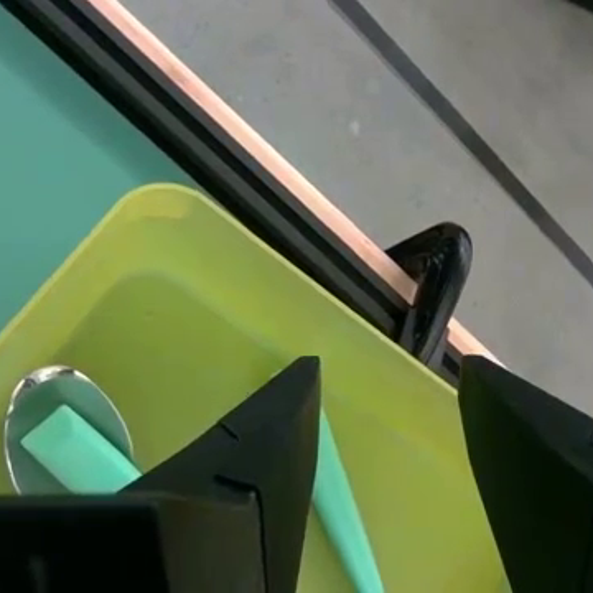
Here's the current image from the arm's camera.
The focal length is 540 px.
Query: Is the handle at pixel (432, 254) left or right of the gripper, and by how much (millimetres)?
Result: 30 millimetres right
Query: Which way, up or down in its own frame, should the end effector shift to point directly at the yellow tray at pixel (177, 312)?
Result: down
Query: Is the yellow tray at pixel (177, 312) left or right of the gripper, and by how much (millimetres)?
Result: 82 millimetres left
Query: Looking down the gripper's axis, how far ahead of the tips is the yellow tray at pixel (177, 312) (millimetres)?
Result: 108 millimetres
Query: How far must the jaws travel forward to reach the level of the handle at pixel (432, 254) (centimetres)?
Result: 16.4 centimetres
